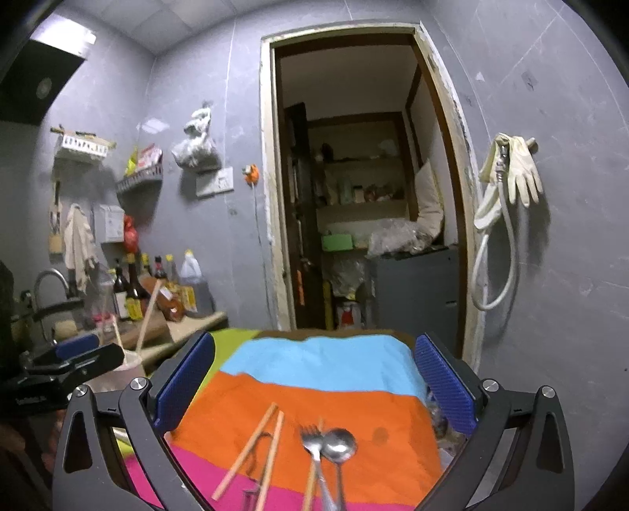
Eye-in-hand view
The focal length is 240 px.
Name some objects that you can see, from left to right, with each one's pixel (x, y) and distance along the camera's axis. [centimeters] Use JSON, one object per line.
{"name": "dark glass bottle", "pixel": [120, 285], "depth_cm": 75.9}
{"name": "dark glass bottle", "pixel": [135, 293], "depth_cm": 74.2}
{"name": "dark glass bottle", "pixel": [160, 273], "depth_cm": 88.1}
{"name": "white plastic jug", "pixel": [197, 300], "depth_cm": 79.8}
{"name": "white plastic bag", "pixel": [198, 152], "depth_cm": 75.7}
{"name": "metal fork", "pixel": [311, 438], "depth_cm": 23.3}
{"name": "metal spoon", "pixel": [339, 445], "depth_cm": 22.1}
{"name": "green box", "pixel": [339, 242], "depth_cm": 193.1}
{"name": "white plastic bag", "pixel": [398, 235], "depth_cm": 121.8}
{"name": "white shower hose", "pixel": [477, 302], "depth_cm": 61.2}

